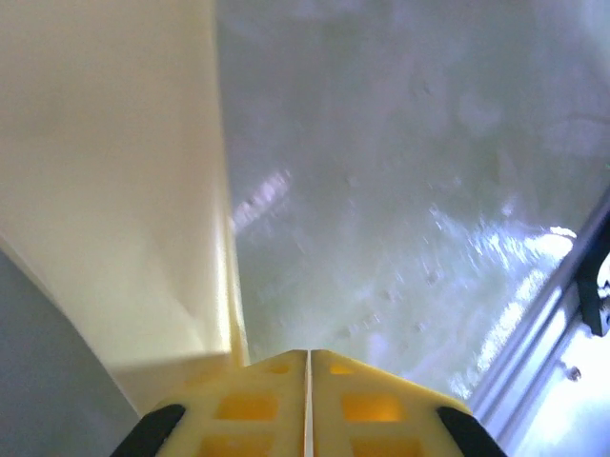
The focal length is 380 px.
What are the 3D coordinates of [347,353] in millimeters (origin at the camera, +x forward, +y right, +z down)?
(114, 13, 38)

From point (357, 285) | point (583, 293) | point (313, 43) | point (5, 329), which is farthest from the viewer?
point (583, 293)

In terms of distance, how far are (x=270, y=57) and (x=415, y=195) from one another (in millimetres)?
62

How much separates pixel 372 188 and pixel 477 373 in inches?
4.58

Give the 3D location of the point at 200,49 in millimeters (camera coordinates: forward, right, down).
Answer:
(71, -20, -34)

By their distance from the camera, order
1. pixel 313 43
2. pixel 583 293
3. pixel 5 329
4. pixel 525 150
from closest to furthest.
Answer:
pixel 5 329 < pixel 313 43 < pixel 525 150 < pixel 583 293

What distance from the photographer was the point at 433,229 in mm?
126

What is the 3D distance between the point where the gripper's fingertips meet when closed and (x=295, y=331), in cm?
0.6

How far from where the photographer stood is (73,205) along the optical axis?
0.06 meters

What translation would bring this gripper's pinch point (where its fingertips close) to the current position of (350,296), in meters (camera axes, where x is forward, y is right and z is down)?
(0.014, 0.012, -0.010)

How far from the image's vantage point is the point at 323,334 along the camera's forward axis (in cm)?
10.6

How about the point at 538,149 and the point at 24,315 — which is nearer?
the point at 24,315

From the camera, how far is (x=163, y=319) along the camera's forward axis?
0.08 metres

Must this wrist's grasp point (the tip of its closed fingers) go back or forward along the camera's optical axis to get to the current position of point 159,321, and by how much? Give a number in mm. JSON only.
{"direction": "back", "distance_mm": 17}

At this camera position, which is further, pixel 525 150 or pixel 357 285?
pixel 525 150

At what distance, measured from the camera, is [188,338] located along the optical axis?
82 millimetres

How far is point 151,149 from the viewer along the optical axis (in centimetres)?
7.0

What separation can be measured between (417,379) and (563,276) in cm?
12.3

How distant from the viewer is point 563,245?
0.639ft

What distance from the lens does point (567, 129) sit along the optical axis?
16.8 centimetres

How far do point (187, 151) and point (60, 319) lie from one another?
39 millimetres

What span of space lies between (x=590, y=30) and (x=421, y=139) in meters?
0.12

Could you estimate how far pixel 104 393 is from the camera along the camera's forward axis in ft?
0.24

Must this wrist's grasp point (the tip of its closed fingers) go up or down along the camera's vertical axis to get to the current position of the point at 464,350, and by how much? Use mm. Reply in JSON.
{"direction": "down", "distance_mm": 22}

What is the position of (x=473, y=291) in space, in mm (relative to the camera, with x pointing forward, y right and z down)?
(150, 68, 26)

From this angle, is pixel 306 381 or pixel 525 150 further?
pixel 525 150
